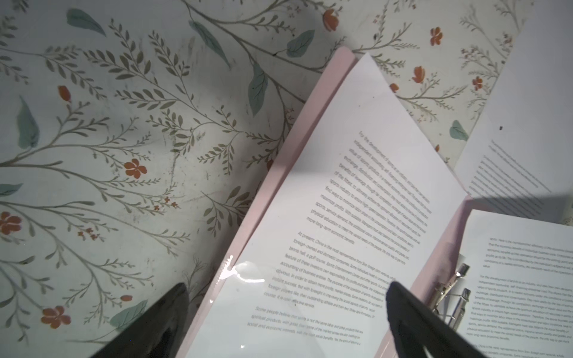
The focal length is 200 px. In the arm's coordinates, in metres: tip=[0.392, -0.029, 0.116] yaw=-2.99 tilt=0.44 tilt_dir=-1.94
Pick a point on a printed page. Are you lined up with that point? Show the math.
Printed page: at (369, 198)
Going straight down, the gripper lands at: (264, 235)
Gap right in the picture ≈ 0.100 m
Gap up in the picture ≈ 0.025 m
Picture right, in the arm's axes = (cos(yaw), sin(yaw)) = (cos(-2.99), sin(-2.99)) = (-0.989, -0.151)
Picture up, in the arm's axes = (-sin(yaw), cos(yaw)) = (0.151, -0.989)
Move = gap right · picture right + gap up · picture up = 0.100 · (-0.989, -0.151) + 0.025 · (0.151, -0.989) = (-0.095, -0.040) m
Goal = tip + move = (0.392, -0.029) + (-0.095, -0.040) = (0.297, -0.069) m
Distance to move = √((-0.095)² + (-0.040)²) = 0.103 m
Lined up (within 0.02 m)? 0.103 ≥ 0.02, so no
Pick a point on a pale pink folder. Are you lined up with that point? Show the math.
Pale pink folder: at (438, 267)
Going straight down, the gripper lands at: (264, 235)
Gap right in the picture ≈ 0.205 m
Gap up in the picture ≈ -0.059 m
Picture right, in the arm's axes = (cos(yaw), sin(yaw)) = (cos(-2.99), sin(-2.99)) = (-0.989, -0.151)
Picture up, in the arm's axes = (-sin(yaw), cos(yaw)) = (0.151, -0.989)
Move = gap right · picture right + gap up · picture up = 0.205 · (-0.989, -0.151) + (-0.059) · (0.151, -0.989) = (-0.212, 0.027) m
Goal = tip + move = (0.392, -0.029) + (-0.212, 0.027) = (0.180, -0.002) m
Distance to move = √((-0.212)² + 0.027²) = 0.214 m
Lined up (within 0.02 m)? 0.214 ≥ 0.02, so no
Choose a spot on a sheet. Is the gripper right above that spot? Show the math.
Sheet: at (514, 167)
Going straight down, the gripper lands at: (264, 235)
Gap right in the picture ≈ 0.321 m
Gap up in the picture ≈ 0.050 m
Picture right, in the arm's axes = (cos(yaw), sin(yaw)) = (cos(-2.99), sin(-2.99)) = (-0.989, -0.151)
Picture up, in the arm's axes = (-sin(yaw), cos(yaw)) = (0.151, -0.989)
Move = gap right · picture right + gap up · picture up = 0.321 · (-0.989, -0.151) + 0.050 · (0.151, -0.989) = (-0.310, -0.098) m
Goal = tip + move = (0.392, -0.029) + (-0.310, -0.098) = (0.082, -0.127) m
Distance to move = √((-0.310)² + (-0.098)²) = 0.325 m
Lined up (within 0.02 m)? 0.325 ≥ 0.02, so no
